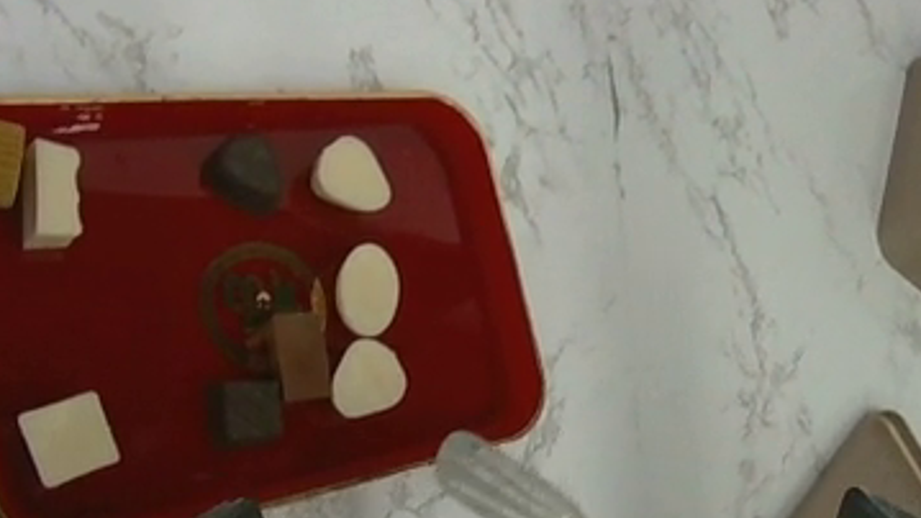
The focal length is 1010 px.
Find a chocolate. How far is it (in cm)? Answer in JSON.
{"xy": [304, 357], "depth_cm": 41.1}
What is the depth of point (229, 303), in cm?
41.3
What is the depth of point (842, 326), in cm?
65.1
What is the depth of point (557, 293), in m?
0.52
